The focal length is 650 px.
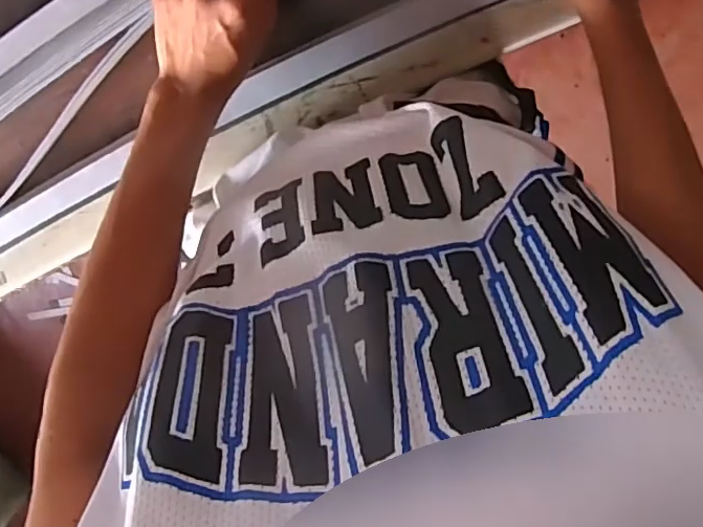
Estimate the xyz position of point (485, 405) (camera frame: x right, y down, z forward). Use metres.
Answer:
(0.049, 0.052, 0.227)

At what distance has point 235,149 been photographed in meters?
0.49

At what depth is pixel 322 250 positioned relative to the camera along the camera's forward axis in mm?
306

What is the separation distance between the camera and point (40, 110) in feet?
1.49

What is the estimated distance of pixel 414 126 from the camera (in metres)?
0.35

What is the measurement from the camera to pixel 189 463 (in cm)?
24.2

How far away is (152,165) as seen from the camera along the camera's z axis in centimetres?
39.3

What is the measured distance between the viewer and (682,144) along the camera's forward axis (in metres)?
0.36

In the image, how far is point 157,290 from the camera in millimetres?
379

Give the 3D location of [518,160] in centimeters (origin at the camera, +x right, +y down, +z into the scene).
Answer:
(8.2, -5.0, 30.5)

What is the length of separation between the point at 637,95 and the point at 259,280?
0.25 metres

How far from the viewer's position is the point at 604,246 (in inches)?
9.93

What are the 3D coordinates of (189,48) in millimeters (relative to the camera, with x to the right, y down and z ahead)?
(-104, -138, 391)
